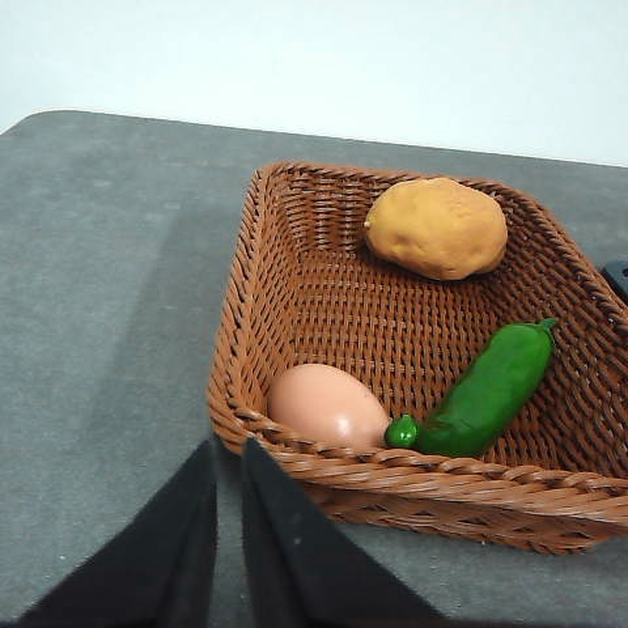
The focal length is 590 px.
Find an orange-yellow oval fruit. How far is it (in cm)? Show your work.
Pixel: (436, 229)
Opposite edges: (375, 201), (503, 255)
Size in the image = sqrt((503 - 375)**2 + (255 - 201)**2) = 139 px
Real size ~ 9.0 cm
Depth = focal length * real size / size in the image = 590 * 9.0 / 139 = 38.2 cm
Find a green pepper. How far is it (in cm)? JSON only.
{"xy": [488, 390], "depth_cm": 26.9}
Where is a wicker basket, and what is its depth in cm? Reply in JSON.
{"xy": [253, 262], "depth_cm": 30.4}
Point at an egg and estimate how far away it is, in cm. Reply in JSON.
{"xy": [325, 407], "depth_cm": 23.9}
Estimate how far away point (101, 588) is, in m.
0.073
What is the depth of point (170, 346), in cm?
34.2
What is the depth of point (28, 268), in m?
0.403
